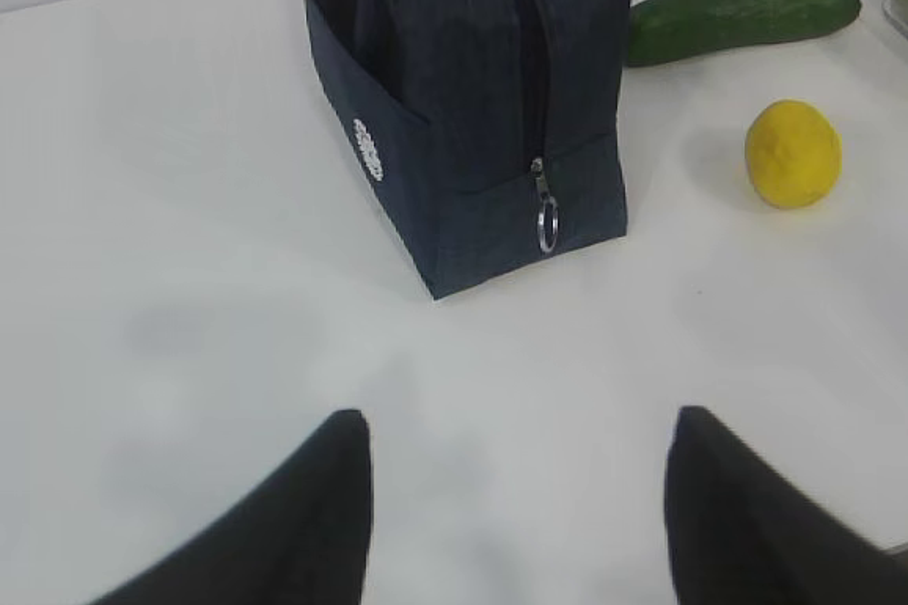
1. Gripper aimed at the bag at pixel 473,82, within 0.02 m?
nope
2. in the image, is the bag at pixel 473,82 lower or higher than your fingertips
higher
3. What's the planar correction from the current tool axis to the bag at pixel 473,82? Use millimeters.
left: 15 mm, up: 28 mm
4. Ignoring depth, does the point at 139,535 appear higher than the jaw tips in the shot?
nope
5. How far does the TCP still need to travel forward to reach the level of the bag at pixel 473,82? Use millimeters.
around 212 mm
